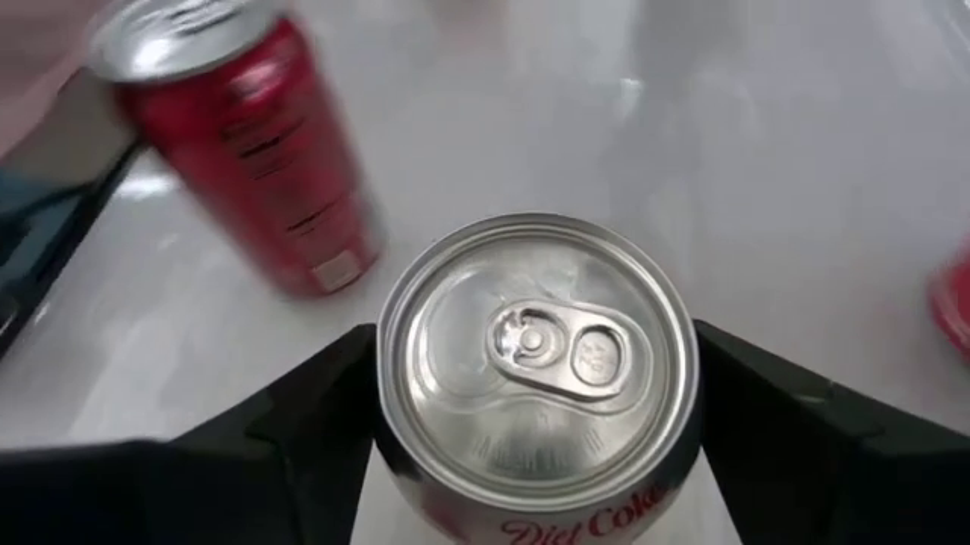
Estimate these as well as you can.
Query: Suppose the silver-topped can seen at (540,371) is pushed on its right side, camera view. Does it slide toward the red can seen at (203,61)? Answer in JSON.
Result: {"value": "yes"}
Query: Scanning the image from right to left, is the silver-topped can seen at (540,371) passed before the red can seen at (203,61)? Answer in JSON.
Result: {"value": "yes"}
